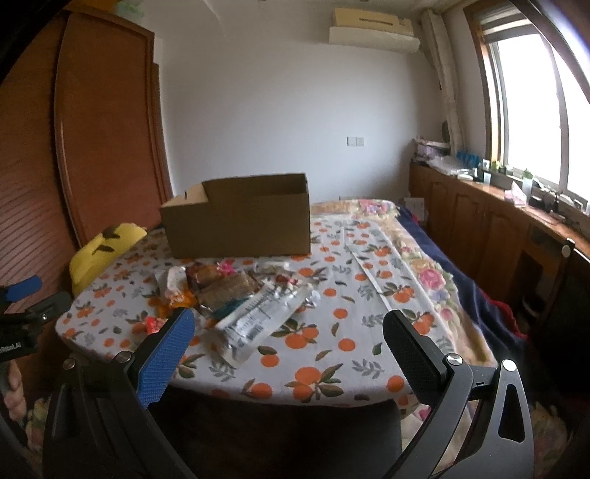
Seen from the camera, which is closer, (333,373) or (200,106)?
(333,373)

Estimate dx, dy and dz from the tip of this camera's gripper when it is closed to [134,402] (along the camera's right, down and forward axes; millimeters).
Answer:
(-47, 11, -86)

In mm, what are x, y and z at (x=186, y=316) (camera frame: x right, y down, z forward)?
(-51, 36, 101)

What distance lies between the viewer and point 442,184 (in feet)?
4.839

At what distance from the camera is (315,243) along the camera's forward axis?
19.35 inches

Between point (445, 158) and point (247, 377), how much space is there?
2.139 meters

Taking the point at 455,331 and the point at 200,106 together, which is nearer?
the point at 455,331

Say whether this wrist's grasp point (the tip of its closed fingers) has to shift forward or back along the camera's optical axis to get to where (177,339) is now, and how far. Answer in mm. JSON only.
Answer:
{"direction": "back", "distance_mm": 41}

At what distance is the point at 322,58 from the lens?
1601mm

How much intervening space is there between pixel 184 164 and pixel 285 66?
144.7cm

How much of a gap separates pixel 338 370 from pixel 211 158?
2.314m

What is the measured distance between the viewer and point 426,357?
6.6 cm

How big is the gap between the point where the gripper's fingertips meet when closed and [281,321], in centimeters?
16.0

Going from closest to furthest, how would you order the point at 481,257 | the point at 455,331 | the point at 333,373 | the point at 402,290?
the point at 333,373, the point at 402,290, the point at 455,331, the point at 481,257

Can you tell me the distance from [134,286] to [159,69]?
259.6 centimetres

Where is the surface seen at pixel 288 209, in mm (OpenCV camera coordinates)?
(-1, -63, 405)

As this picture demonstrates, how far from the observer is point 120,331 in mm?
262

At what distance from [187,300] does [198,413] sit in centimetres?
29.1

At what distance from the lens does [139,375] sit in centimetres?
5.6

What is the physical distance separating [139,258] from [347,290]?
0.485 metres

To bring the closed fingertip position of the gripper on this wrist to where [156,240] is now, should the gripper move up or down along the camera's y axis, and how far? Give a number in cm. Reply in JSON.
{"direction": "up", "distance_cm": 4.6}

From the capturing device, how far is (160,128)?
73.10 inches

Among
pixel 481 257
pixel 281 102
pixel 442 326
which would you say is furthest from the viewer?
pixel 281 102

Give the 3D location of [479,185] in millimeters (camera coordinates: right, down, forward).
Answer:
(1308, -403, 1114)

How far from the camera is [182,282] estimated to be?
0.369m

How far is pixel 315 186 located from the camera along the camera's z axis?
87.33 inches
